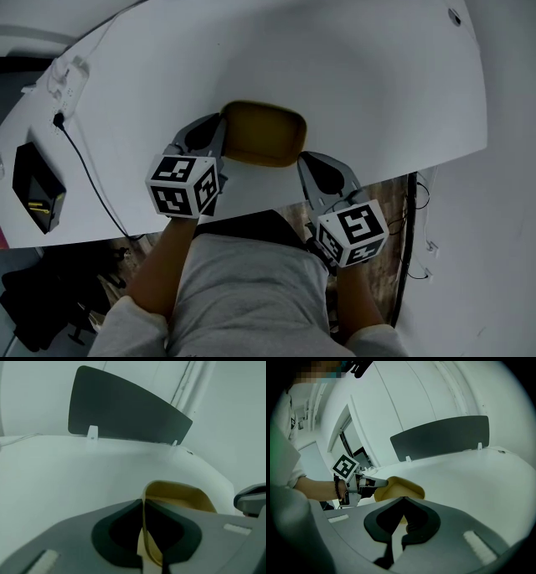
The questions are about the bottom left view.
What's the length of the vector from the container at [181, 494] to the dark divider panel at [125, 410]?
350 mm.
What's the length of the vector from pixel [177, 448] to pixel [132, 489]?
601 mm.
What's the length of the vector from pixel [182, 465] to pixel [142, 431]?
278 mm.
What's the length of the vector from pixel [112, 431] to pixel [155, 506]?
353 mm.
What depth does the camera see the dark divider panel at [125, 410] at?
319 mm.
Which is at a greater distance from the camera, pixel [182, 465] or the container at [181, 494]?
Pixel [182, 465].
